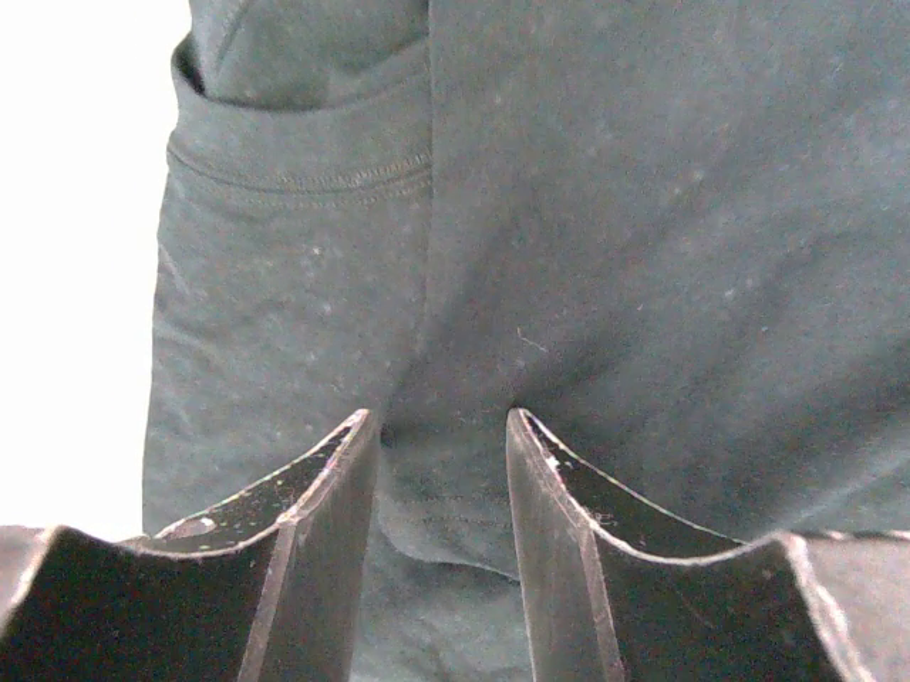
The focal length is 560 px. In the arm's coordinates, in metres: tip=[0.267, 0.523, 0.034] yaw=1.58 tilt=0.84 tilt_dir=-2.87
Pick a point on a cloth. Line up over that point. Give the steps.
Cloth: at (617, 219)
Spot straight below the gripper: (446, 417)
Offset right in the image ≈ 0.043 m
Offset up in the image ≈ 0.053 m
Image right, in the arm's axes = (cos(yaw), sin(yaw)) = (cos(1.58), sin(1.58)) = (-0.009, 1.000)
Image up, in the arm's axes = (-sin(yaw), cos(yaw)) = (-1.000, -0.009)
Move = offset right · image right + offset up · image up = 0.043 · (-0.009, 1.000) + 0.053 · (-1.000, -0.009) = (-0.053, 0.043) m
Target = tip + move = (0.267, 0.523) + (-0.053, 0.043) = (0.214, 0.566) m
Distance to move = √((-0.053)² + 0.043²) = 0.068 m
Lined up already (within 0.02 m)? 0.068 ≥ 0.02, so no
